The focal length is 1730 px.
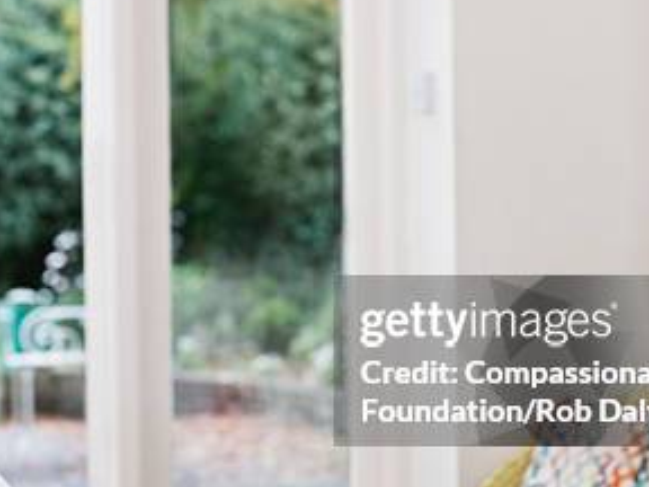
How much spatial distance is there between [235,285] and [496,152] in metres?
0.80

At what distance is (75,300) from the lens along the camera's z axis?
7025 mm

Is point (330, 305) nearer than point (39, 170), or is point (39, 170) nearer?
point (330, 305)

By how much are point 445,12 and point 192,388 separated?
1.13 metres

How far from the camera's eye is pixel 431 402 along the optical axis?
4215 mm

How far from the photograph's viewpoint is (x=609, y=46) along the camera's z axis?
4115 mm

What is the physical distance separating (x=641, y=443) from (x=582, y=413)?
0.29 metres

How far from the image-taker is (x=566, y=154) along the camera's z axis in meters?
4.10

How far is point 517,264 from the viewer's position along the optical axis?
4.07 metres

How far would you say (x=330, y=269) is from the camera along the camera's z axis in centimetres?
444

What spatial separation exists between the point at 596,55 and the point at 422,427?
986 mm

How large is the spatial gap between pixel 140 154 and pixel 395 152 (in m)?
0.63

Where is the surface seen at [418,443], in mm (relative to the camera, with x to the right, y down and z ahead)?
(228, 489, 4282)

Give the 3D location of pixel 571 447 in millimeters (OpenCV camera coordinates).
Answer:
(528, 437, 3768)

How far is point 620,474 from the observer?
11.9ft

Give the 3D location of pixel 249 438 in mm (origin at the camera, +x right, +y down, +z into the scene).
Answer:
(-193, 497, 4422)

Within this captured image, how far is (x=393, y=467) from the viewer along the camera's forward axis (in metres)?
4.35

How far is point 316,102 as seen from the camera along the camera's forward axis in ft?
14.5

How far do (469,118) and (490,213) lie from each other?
0.22 meters

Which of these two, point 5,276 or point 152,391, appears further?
point 5,276
